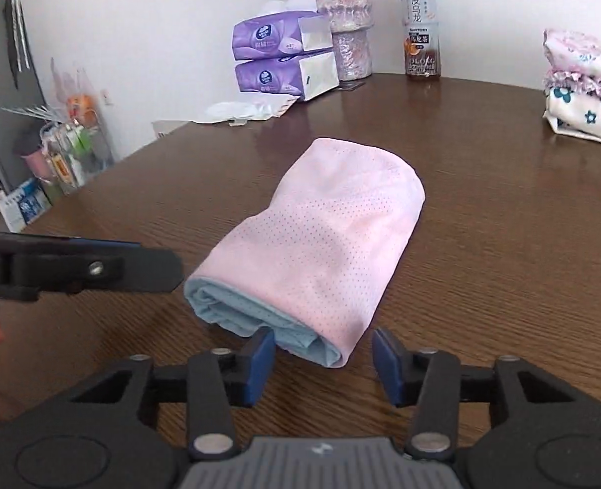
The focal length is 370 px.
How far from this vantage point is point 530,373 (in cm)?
7.1

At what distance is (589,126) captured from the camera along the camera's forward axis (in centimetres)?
31.1

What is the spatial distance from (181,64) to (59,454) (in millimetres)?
1212

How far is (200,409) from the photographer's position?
0.214ft

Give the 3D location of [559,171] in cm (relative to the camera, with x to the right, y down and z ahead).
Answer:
(23.9, -6.8, 27.9)

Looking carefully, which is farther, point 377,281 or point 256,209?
point 256,209

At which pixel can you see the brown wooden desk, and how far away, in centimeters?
[547, 256], 20.2 centimeters

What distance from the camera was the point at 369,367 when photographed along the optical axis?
16.3 cm

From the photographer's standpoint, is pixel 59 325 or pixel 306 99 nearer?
pixel 59 325

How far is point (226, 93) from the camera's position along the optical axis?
3.286 feet

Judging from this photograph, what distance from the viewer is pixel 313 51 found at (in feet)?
1.692

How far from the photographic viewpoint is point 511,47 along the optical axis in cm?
48.8

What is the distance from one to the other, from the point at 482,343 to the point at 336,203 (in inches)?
4.32

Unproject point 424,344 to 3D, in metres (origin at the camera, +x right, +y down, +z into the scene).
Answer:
(0.061, 0.050, 0.174)

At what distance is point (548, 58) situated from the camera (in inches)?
12.72

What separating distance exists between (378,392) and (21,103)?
2845 millimetres

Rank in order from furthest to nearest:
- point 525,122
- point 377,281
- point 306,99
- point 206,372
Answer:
point 306,99 → point 525,122 → point 377,281 → point 206,372

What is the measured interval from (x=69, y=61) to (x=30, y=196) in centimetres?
108.6
